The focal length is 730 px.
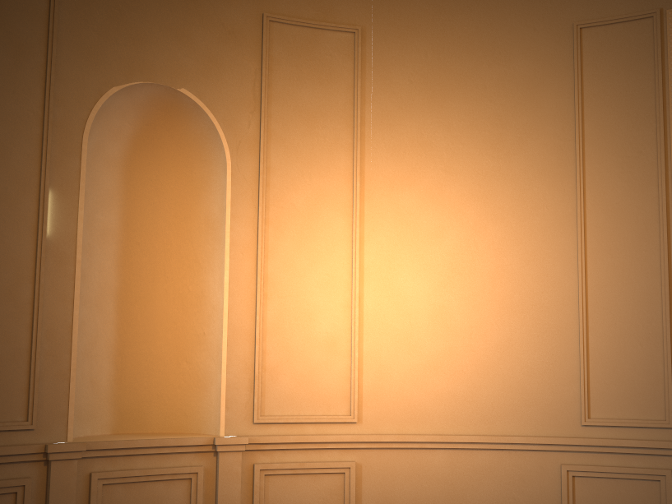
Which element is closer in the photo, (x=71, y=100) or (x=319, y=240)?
(x=71, y=100)

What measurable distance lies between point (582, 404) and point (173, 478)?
270 cm

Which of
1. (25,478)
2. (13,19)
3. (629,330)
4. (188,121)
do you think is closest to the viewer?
(25,478)

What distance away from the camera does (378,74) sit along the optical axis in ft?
17.5

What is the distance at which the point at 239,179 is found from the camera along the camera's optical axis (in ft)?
16.3

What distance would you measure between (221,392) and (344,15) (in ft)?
9.23

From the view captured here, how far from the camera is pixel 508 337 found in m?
4.98

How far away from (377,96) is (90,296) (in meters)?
2.41

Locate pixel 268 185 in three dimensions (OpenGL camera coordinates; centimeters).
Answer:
(-46, 45, -504)

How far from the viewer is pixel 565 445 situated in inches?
187

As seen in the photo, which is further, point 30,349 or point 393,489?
point 393,489

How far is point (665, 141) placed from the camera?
4859mm

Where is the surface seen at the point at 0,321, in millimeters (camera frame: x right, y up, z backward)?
(-1827, -380, -4027)

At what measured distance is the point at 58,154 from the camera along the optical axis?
4.38 meters

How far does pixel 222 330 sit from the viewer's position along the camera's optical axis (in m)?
4.77

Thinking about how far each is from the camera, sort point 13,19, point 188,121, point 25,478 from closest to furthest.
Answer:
point 25,478, point 13,19, point 188,121

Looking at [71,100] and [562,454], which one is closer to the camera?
[71,100]

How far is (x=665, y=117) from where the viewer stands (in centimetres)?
489

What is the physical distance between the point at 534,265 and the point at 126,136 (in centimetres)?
292

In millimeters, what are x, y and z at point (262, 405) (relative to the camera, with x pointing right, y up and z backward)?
(-484, -1017, -4783)

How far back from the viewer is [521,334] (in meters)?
4.97

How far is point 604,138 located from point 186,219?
9.65 ft

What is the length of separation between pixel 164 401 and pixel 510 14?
12.1 feet
